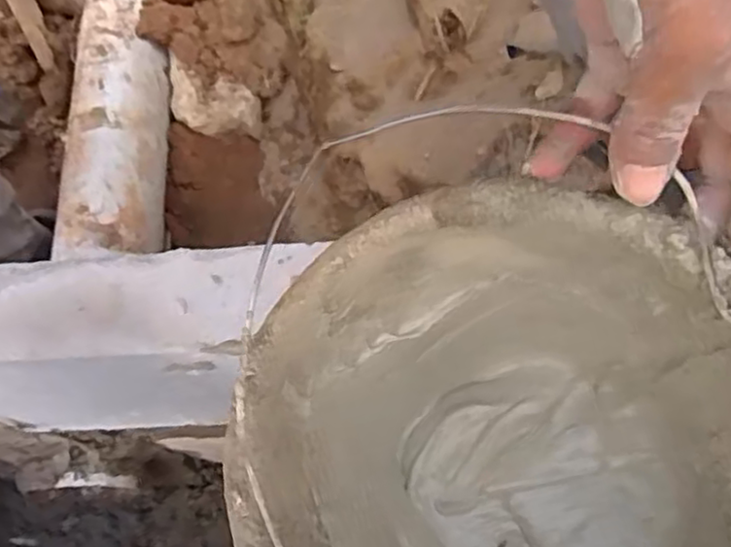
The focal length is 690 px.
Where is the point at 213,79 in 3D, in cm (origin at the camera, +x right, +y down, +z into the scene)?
(-18.8, -23.7, 91.5)

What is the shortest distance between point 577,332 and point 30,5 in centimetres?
85.3

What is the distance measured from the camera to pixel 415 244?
11.48 inches

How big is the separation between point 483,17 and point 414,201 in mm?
450

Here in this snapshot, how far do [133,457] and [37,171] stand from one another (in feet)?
1.39

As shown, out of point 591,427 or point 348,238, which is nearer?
point 348,238

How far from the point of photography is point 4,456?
662mm

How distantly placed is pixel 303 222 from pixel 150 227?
19.6 centimetres

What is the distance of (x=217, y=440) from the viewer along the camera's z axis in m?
0.70

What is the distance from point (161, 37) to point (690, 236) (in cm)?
80.8

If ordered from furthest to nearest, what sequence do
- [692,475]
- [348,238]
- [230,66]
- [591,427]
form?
[230,66]
[591,427]
[692,475]
[348,238]

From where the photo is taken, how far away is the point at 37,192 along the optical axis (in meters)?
0.93

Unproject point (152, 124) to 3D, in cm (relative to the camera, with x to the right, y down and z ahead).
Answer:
(-25.6, -17.4, 88.3)

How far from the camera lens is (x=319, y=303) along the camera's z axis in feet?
0.96

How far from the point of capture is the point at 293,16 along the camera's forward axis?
2.861ft

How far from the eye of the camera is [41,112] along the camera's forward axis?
924 millimetres

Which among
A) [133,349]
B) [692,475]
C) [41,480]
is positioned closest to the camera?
[692,475]

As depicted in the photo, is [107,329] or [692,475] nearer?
[692,475]

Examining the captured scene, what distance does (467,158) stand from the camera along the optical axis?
0.69 metres

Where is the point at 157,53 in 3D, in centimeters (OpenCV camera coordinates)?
(-25.4, -26.5, 91.3)

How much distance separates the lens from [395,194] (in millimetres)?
758

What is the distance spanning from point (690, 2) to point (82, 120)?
0.79 meters

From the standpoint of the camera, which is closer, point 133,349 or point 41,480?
point 133,349
